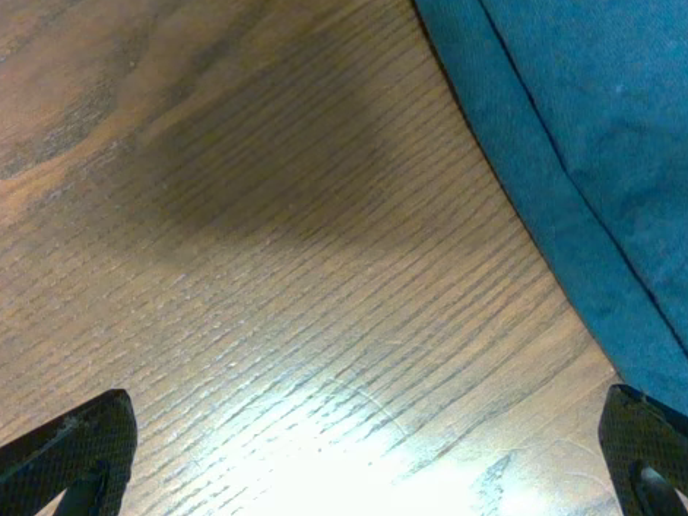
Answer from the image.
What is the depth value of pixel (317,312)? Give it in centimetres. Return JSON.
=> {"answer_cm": 18.2}
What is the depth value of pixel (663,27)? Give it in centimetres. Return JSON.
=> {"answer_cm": 17.3}
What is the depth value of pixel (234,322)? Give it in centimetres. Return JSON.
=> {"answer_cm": 18.1}
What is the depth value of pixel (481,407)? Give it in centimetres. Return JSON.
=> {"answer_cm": 18.7}
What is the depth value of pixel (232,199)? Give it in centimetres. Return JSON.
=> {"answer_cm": 17.9}
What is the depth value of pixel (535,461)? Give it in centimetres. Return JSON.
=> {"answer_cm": 18.9}
